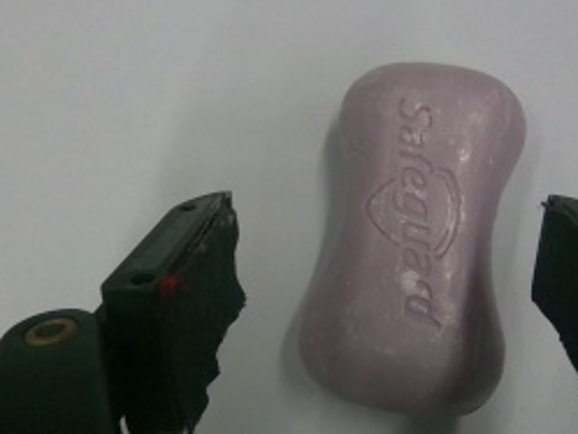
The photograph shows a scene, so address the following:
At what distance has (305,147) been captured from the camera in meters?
0.164

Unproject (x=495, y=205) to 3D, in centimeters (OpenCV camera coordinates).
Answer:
(5.4, -0.3, 12.6)

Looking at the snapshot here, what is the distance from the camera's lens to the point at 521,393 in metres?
0.132

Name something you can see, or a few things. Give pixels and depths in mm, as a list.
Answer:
- purple soap bar (418, 242): 118 mm

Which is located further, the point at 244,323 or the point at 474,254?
the point at 244,323

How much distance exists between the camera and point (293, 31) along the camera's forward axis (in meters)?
0.178

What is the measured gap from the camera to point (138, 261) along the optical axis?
0.079m

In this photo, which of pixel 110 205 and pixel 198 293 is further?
pixel 110 205

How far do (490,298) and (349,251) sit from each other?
3.6 cm

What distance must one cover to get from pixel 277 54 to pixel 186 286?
0.119 meters

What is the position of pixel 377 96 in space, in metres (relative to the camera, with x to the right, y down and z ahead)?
(0.024, -0.032, 0.133)

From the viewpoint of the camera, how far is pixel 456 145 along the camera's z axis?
0.123 meters

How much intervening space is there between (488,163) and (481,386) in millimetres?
54

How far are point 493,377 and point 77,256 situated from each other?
0.131 meters

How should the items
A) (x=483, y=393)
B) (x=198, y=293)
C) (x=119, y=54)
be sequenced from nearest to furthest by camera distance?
(x=198, y=293) < (x=483, y=393) < (x=119, y=54)

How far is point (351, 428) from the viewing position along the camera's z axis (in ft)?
0.455

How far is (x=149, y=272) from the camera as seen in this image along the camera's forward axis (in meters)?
0.075

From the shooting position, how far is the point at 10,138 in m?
0.188
